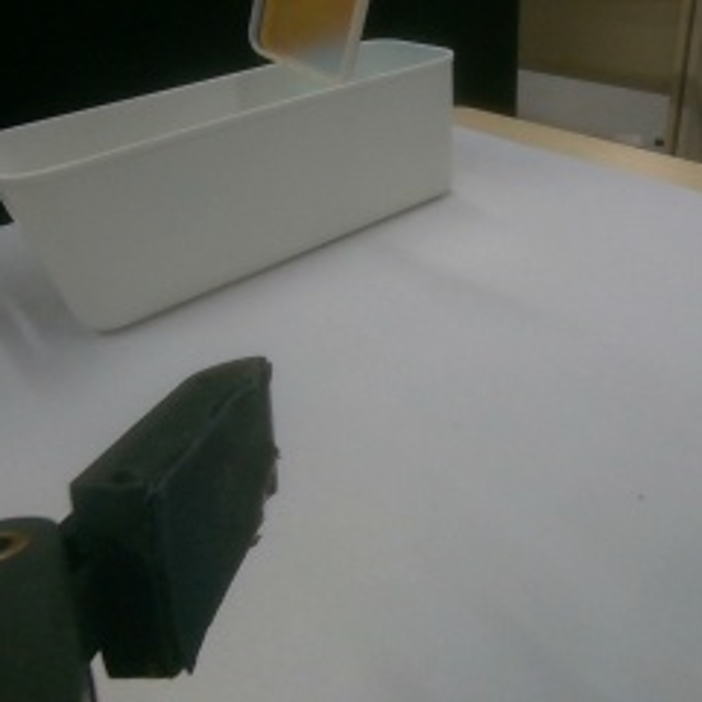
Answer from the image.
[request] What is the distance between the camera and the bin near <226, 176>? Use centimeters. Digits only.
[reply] 33.6
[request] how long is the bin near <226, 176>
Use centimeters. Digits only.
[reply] 25.0
